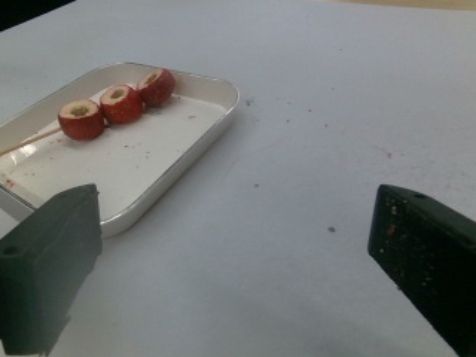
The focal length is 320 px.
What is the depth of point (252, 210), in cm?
16.7
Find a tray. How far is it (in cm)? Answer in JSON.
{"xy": [143, 152], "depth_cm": 21.2}
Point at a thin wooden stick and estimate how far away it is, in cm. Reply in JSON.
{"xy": [55, 130], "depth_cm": 24.7}
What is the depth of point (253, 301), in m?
0.132
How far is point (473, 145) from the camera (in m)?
0.177
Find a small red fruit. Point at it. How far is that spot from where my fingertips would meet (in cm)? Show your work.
Where the fingertips would meet: at (230, 197), depth: about 11.2 cm
Small red fruit: at (155, 85), depth: about 23.6 cm
Ahead = object depth - fingertip depth = 23.6 - 11.2 = 12.4 cm
Right of the fingertips: about -4.5 cm
Down from the fingertips: about -7.4 cm
Distance = sqrt(ahead^2 + right^2 + down^2) = sqrt(12.4^2 + (-4.5)^2 + (-7.4)^2) = 15.1 cm
